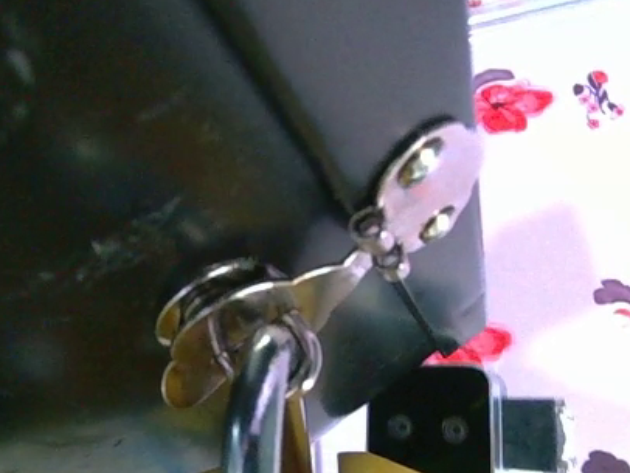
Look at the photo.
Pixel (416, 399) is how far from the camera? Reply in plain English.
0.200m or so.
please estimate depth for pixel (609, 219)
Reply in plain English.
Its depth is about 0.641m.
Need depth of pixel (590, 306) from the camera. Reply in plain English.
The depth is 0.618m.
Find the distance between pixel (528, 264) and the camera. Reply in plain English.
0.647m or so.
